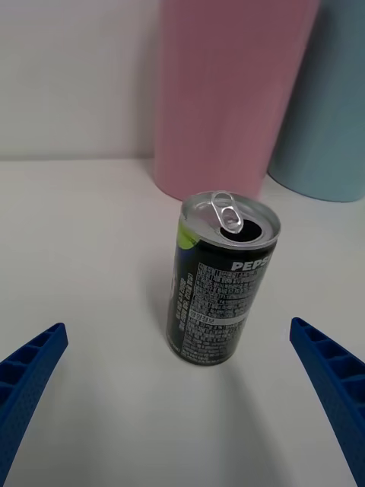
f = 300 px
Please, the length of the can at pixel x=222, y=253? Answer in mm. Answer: 111 millimetres
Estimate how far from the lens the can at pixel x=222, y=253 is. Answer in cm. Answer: 13.9 centimetres
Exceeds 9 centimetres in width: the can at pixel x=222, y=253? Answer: no
